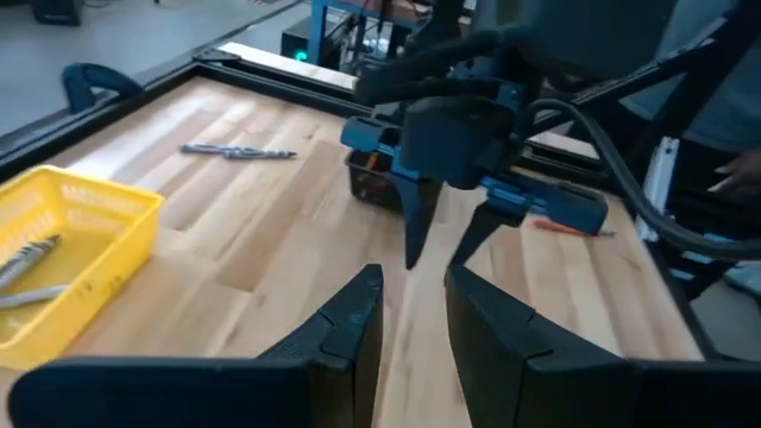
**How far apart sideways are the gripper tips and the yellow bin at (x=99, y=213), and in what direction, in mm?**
left 264 millimetres

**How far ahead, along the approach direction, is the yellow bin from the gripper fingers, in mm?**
223 millimetres

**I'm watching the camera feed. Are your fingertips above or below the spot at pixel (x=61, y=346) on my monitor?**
above

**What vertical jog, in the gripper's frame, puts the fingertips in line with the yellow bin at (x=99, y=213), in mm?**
down 57 millimetres

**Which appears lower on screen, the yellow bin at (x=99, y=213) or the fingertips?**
the fingertips

